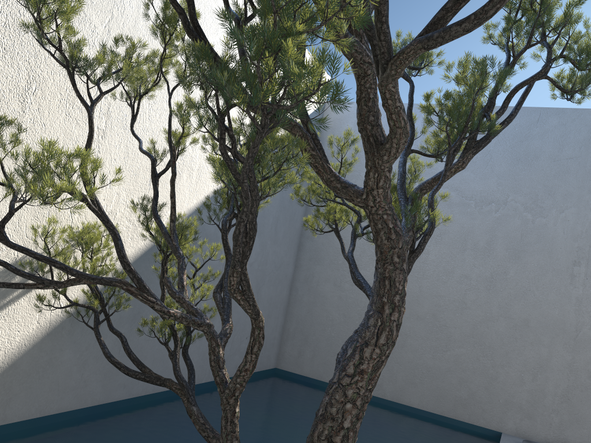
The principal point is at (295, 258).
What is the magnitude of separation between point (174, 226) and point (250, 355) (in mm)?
682

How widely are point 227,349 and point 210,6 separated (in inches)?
102

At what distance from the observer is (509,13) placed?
197 centimetres

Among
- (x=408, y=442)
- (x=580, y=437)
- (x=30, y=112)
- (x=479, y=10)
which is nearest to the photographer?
(x=479, y=10)

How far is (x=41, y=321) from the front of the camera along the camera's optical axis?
2590 mm

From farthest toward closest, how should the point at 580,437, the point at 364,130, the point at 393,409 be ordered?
1. the point at 393,409
2. the point at 580,437
3. the point at 364,130

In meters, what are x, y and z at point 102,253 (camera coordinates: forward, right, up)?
(2.88, -1.09, 0.03)

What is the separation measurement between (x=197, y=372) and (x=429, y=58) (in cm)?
273

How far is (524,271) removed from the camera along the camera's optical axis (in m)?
4.27

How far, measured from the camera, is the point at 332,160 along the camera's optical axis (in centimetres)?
510

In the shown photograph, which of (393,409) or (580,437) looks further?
(393,409)

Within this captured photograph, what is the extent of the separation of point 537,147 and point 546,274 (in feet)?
3.52

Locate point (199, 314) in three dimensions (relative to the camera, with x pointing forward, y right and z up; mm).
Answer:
(2012, -377, -219)

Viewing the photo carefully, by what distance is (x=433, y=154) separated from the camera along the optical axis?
7.71 feet

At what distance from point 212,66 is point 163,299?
117cm

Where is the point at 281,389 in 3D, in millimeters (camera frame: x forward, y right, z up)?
(4470, -124, -1149)

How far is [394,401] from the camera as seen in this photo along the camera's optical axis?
15.1ft

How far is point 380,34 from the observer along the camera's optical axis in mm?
1218

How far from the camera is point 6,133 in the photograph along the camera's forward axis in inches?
89.3

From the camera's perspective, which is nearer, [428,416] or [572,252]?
[572,252]

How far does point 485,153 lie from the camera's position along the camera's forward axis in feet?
14.7

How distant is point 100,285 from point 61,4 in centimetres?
163

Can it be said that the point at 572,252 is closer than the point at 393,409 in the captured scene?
Yes
